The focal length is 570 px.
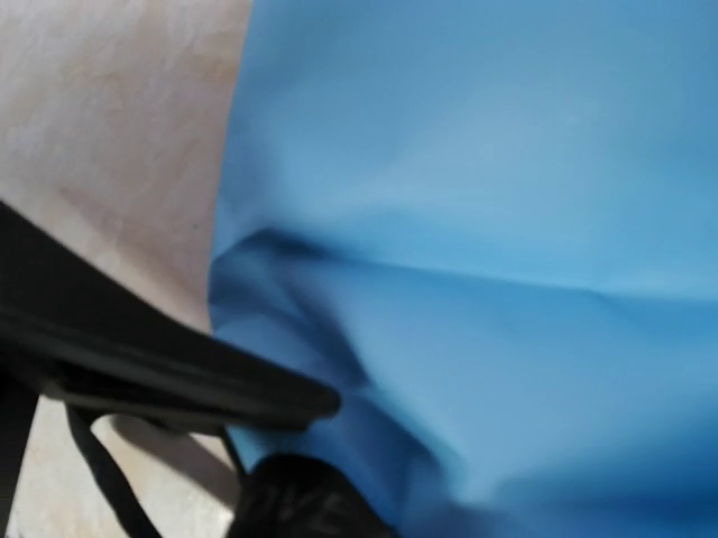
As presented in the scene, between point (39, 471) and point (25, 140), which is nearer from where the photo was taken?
point (39, 471)

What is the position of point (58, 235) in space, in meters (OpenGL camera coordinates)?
(-0.145, 0.016, -0.262)

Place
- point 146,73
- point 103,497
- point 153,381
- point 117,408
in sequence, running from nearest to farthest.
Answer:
point 153,381 < point 117,408 < point 103,497 < point 146,73

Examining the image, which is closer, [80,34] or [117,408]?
[117,408]

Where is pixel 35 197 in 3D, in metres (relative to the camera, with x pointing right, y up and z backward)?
(-0.172, 0.039, -0.285)

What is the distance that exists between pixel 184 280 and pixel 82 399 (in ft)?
0.288

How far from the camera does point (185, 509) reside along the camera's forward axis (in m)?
0.182

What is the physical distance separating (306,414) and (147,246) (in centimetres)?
15.1

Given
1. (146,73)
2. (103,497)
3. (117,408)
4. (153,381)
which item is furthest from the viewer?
(146,73)

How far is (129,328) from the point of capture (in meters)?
0.089

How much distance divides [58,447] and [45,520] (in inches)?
1.32

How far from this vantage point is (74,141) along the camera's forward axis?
278 millimetres

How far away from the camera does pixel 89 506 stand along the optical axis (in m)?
0.206

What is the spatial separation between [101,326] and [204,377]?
1.9 cm

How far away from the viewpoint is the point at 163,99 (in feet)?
0.806

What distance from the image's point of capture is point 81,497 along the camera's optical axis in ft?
0.688

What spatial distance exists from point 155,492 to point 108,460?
0.028 meters

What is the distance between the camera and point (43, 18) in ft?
1.154

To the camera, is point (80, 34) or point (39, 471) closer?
point (39, 471)

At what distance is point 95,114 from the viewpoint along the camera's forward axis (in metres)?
0.273

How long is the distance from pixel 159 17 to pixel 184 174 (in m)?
0.104

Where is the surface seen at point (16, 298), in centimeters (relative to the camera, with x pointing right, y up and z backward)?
(-5.3, -0.5, -8.1)

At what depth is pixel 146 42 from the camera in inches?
10.54
